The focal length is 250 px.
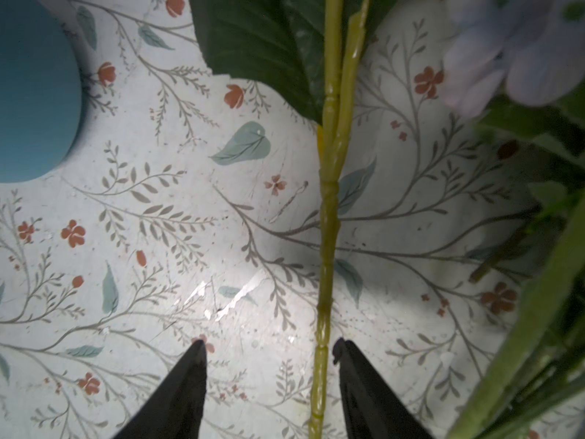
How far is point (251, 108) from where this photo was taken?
129 millimetres

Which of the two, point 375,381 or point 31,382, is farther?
point 31,382

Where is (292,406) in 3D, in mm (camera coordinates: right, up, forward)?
(-1, -104, 148)

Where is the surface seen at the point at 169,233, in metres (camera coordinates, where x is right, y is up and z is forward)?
(-0.074, -0.008, 0.141)

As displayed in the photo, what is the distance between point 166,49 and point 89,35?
4.9 centimetres

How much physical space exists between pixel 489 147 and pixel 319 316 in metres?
0.115

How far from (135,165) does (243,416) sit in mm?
156

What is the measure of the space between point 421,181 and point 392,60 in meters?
0.057

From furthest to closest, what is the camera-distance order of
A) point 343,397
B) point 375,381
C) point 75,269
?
point 75,269
point 343,397
point 375,381

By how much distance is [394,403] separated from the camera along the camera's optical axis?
67 millimetres

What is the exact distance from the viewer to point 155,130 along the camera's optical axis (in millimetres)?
134

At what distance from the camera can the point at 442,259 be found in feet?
0.432

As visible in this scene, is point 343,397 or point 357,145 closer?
point 343,397

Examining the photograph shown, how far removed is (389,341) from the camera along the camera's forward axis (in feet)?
0.456

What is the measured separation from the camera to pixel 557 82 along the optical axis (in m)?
0.081

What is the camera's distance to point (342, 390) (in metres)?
0.095

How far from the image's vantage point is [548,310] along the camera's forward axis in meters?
0.085

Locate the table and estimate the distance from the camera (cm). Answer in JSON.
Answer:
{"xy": [125, 303], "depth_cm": 14.8}
